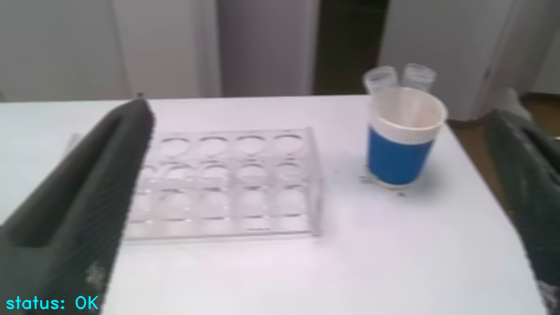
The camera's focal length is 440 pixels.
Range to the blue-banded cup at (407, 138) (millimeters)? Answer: ~421 millimeters
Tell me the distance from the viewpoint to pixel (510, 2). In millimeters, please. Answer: ~1360 millimeters
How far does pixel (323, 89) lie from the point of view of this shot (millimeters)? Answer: ~1973 millimeters
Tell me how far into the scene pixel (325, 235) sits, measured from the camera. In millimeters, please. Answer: ~425 millimeters
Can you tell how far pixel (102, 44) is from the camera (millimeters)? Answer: ~1288 millimeters
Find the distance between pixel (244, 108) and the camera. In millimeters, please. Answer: ~582 millimeters
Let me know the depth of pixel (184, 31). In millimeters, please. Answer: ~1033 millimeters
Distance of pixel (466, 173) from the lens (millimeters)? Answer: ~496 millimeters
